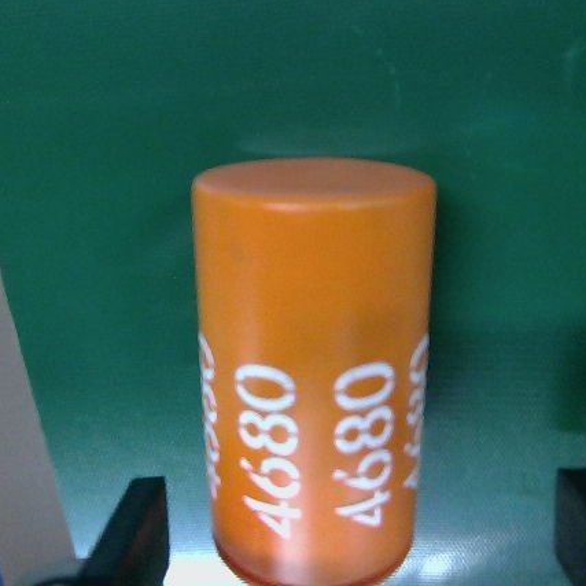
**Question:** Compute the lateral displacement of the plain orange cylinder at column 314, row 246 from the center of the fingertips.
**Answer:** 1.1 cm left

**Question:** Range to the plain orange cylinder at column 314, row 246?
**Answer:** 10.7 cm

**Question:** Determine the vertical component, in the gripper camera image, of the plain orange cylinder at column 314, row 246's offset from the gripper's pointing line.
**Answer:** 6.5 cm up

